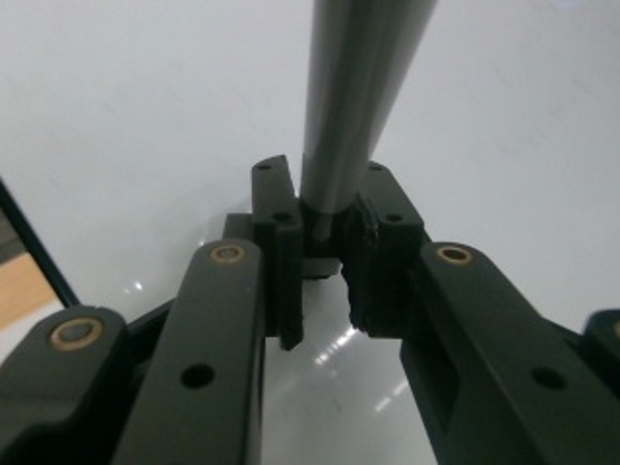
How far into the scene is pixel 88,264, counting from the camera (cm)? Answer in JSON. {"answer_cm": 10}
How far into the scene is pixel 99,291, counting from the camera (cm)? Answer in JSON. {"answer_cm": 10}
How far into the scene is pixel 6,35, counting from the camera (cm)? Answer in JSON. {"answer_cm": 10}
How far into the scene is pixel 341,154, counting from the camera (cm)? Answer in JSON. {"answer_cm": 8}
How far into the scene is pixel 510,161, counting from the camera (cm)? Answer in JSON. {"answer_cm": 16}
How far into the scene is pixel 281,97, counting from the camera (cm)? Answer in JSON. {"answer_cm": 13}
